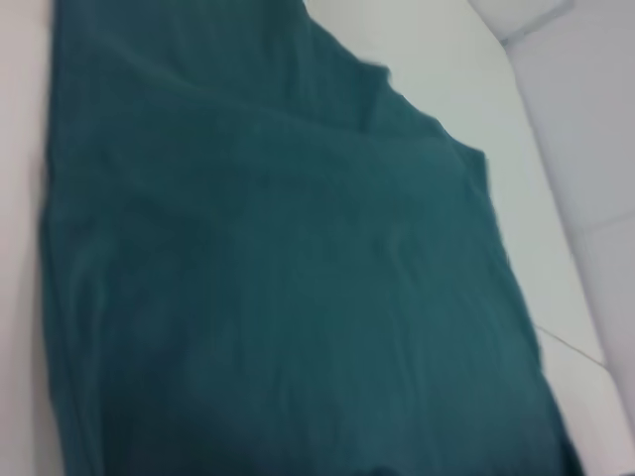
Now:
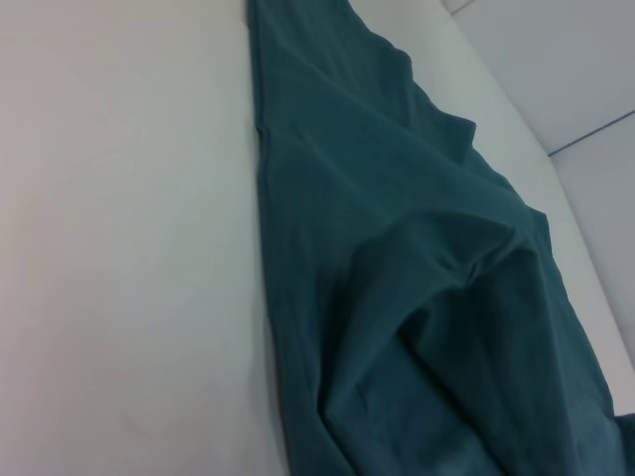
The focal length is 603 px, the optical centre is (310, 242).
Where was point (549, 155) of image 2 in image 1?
[501, 42]
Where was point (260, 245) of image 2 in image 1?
[61, 331]
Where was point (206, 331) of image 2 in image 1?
out of view
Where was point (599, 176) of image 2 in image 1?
[554, 63]
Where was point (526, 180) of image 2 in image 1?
[466, 88]
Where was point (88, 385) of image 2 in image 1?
out of view
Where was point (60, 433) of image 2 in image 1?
out of view
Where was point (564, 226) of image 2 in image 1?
[510, 128]
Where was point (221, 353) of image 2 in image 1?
out of view
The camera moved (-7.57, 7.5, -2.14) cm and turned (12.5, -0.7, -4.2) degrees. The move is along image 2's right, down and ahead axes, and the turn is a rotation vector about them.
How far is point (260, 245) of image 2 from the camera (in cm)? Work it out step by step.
Same point in image 1: (61, 331)
Lens distortion: small
Corrected for the turn = (61, 331) rotated by (-12.5, 0.7, 4.2) degrees = (45, 451)
Shift in x = 45 - 260 = -215 px
Pixels from centre = 45 - 310 = -265 px
Depth = (focal length × move right - pixels from centre × move ahead) / shift = (603 × (-7.57) - (-265) × (-2.14)) / (-215) = (-4564.71 - 567.1) / (-215) = -5131.81 / (-215) = 23.9 cm
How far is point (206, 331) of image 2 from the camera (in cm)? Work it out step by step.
Same point in image 1: out of view, so can't triangulate
Depth by eye ≈ 19.5 cm
